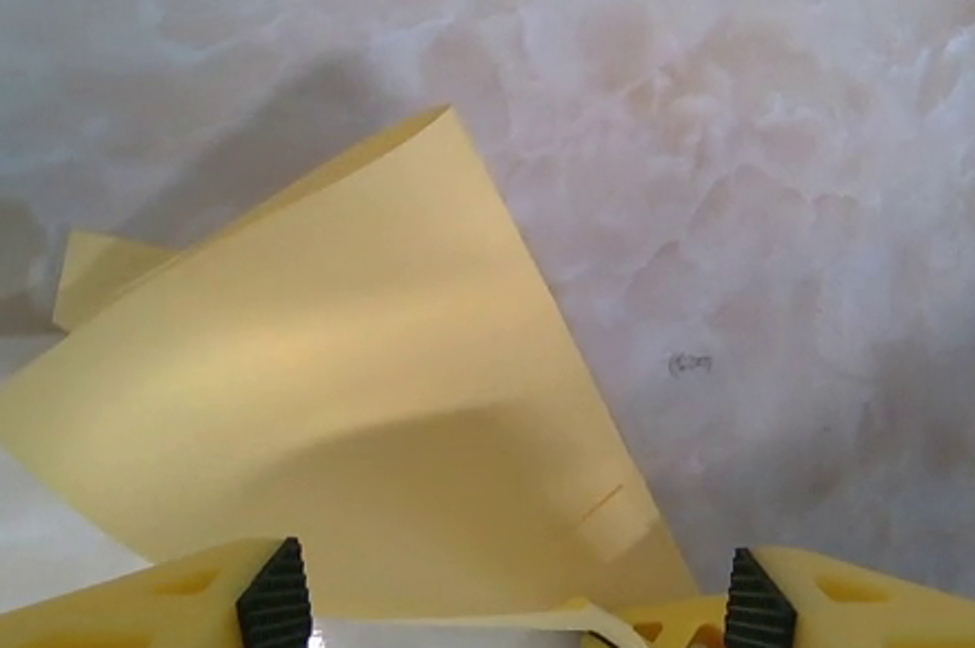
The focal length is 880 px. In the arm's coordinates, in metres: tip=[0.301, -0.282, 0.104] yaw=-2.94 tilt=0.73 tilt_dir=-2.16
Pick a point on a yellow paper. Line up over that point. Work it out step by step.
Yellow paper: pixel (352, 376)
Where the gripper would land: (279, 459)
Offset right in the image ≈ 0.013 m
Offset up in the image ≈ 0.016 m
Image right, in the arm's axes = (cos(yaw), sin(yaw)) = (cos(-2.94), sin(-2.94)) = (-0.980, -0.200)
Image up, in the arm's axes = (-sin(yaw), cos(yaw)) = (0.200, -0.980)
Move = offset right × image right + offset up × image up = 0.013 × (-0.980, -0.200) + 0.016 × (0.200, -0.980) = (-0.010, -0.018) m
Target = tip + move = (0.301, -0.282) + (-0.010, -0.018) = (0.291, -0.300) m
Distance to move = √((-0.010)² + (-0.018)²) = 0.021 m
Lined up before the move (within 0.02 m)? 0.021 ≥ 0.02, so no
